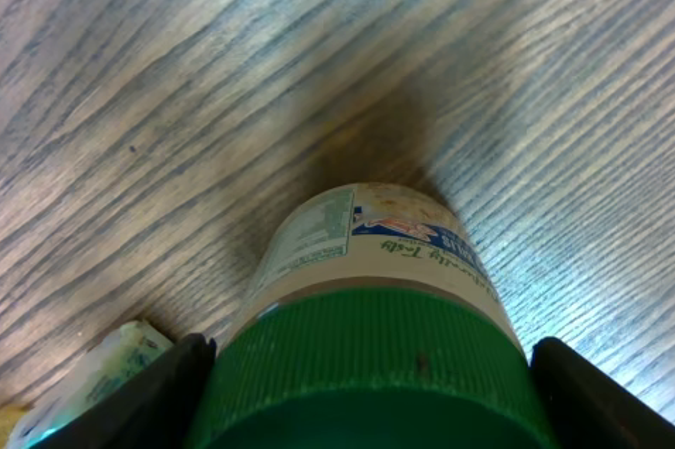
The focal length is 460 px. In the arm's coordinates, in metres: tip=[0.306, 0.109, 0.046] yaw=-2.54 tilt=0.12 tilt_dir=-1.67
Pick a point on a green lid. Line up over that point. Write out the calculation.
Green lid: pixel (367, 366)
Going straight down, the gripper lands at: (375, 246)
Gap right in the picture ≈ -0.005 m
Gap up in the picture ≈ 0.021 m, after correcting for the viewing angle (in raw pixels, the point is below the landing spot)
Picture right, in the arm's axes = (cos(yaw), sin(yaw)) = (cos(-2.54), sin(-2.54)) = (-0.824, -0.566)
Picture up, in the arm's axes = (-sin(yaw), cos(yaw)) = (0.566, -0.824)
Move = gap right × picture right + gap up × picture up = -0.005 × (-0.824, -0.566) + 0.021 × (0.566, -0.824) = (0.016, -0.014) m
Goal = tip + move = (0.306, 0.109) + (0.016, -0.014) = (0.322, 0.095) m
Length of the move = √(0.016² + (-0.014)²) = 0.021 m
Already lined up (within 0.02 m)? 0.021 ≥ 0.02, so no
